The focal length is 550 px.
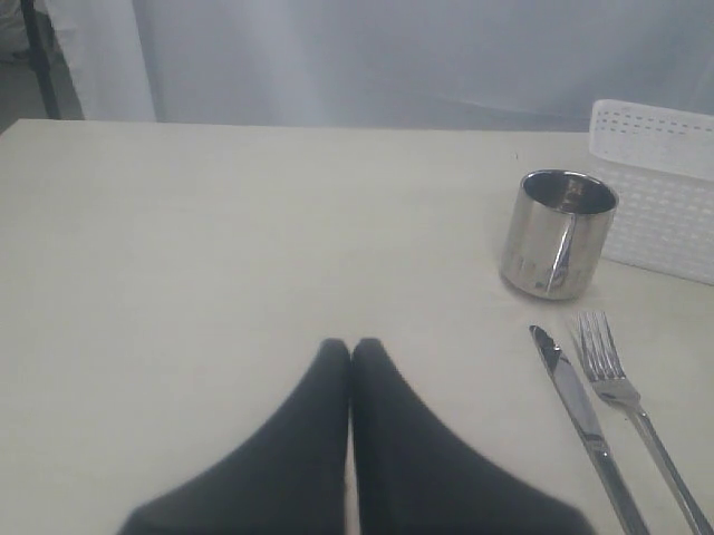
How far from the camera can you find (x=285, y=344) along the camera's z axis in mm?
375

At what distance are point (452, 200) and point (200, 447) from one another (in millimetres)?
341

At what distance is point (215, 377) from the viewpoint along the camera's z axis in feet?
1.150

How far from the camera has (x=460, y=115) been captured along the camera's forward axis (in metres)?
0.852

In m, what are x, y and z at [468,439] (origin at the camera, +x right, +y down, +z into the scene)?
(0.064, 0.112, 0.313)

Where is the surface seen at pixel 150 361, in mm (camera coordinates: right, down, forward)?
(-133, 77, 360)

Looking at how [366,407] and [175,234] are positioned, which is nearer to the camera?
[366,407]

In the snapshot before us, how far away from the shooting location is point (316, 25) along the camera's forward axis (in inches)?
29.98

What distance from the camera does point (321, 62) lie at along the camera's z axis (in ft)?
2.600

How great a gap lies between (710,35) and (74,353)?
2.841 ft

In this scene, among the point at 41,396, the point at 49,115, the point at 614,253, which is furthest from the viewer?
the point at 49,115

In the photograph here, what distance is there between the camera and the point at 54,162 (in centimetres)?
58.5

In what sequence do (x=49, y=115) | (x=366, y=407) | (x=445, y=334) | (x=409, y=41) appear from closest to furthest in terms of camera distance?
(x=366, y=407) → (x=445, y=334) → (x=409, y=41) → (x=49, y=115)

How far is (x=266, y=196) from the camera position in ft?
1.775

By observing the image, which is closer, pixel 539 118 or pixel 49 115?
pixel 539 118

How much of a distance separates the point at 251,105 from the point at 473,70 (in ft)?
1.090

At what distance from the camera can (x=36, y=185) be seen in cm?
54.1

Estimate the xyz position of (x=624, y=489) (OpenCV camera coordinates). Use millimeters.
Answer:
(141, 129, 290)

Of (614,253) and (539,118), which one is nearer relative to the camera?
(614,253)

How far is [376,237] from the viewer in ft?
1.591

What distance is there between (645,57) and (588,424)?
65.9 centimetres

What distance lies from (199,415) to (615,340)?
0.283m

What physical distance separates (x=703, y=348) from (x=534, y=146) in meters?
0.345
